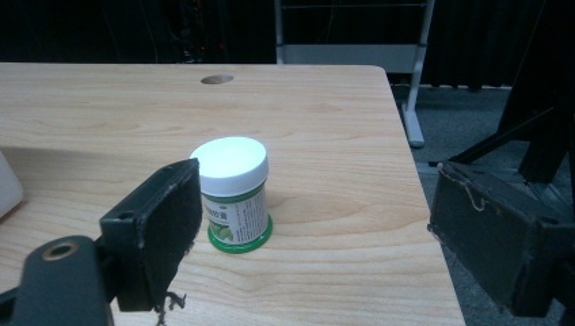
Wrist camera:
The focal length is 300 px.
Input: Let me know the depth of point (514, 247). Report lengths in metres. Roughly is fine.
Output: 0.06 m
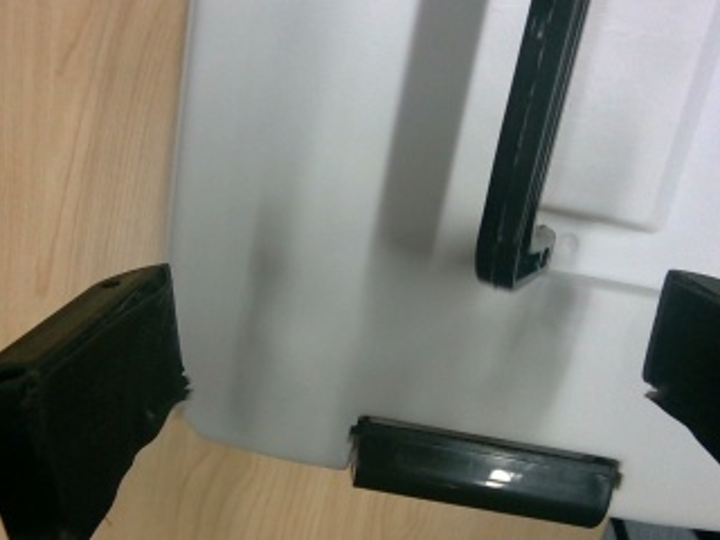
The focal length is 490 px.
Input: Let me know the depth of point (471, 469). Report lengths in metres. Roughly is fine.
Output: 0.12 m
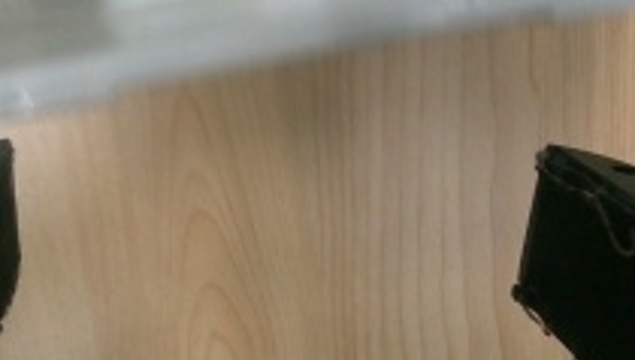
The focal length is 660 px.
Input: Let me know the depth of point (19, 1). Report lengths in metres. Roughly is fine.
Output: 0.21 m
